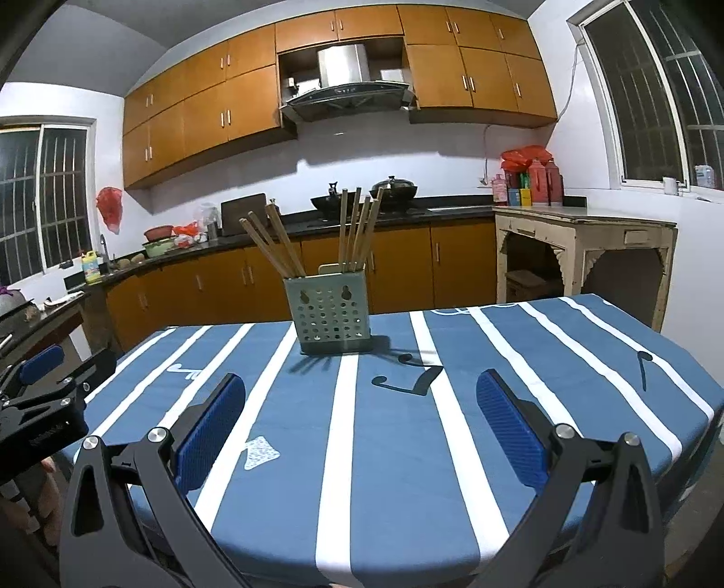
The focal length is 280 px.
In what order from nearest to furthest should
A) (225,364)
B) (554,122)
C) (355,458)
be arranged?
1. (355,458)
2. (225,364)
3. (554,122)

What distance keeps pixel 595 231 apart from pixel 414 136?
1.565 m

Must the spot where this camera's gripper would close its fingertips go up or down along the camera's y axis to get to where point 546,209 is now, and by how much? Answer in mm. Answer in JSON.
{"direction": "up", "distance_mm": 413}

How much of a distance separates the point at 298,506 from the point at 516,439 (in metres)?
0.225

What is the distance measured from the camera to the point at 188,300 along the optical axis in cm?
174.7

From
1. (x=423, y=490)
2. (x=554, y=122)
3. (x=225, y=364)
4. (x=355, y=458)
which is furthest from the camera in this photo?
(x=554, y=122)

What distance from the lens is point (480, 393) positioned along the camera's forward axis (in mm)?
109

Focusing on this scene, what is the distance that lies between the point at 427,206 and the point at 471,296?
2.574 feet

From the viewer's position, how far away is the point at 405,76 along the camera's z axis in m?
1.589

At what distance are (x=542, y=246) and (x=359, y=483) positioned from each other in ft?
5.796

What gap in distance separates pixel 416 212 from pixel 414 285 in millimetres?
456

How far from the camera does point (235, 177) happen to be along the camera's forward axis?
200.7cm

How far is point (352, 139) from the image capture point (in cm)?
188.8

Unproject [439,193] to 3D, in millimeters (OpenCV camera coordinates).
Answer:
(590, -764, 1978)

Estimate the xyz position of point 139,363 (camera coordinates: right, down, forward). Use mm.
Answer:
(-497, 157, 464)

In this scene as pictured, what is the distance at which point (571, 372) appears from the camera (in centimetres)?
31.5

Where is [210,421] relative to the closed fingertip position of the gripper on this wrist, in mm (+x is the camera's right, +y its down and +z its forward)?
(-53, 7, -51)

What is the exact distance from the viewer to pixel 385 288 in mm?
1658

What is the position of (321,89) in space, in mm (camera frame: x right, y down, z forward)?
(-245, -1262, 1380)

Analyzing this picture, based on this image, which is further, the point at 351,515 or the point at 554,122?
the point at 554,122

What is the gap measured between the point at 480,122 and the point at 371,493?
2349 mm

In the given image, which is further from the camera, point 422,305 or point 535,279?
point 422,305

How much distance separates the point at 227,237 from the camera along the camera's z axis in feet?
6.629

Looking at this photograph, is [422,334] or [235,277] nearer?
[422,334]

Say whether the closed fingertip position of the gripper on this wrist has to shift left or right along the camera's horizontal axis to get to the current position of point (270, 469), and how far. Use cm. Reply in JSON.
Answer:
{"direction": "left", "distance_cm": 9.8}

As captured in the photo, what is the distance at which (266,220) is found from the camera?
6.805 ft

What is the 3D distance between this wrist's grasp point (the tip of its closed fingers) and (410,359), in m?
0.318
